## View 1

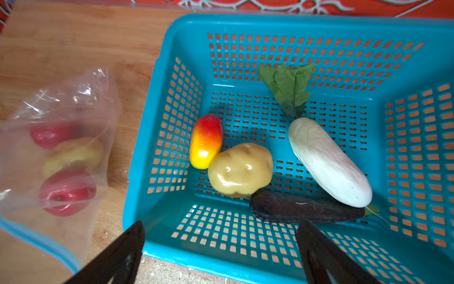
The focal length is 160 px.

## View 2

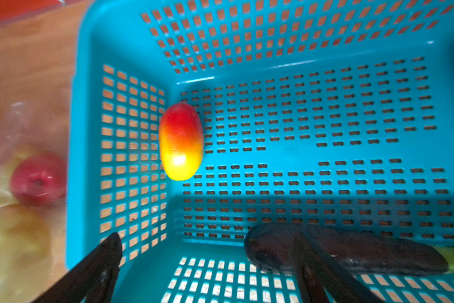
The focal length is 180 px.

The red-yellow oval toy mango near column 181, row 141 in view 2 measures 46 millimetres across.
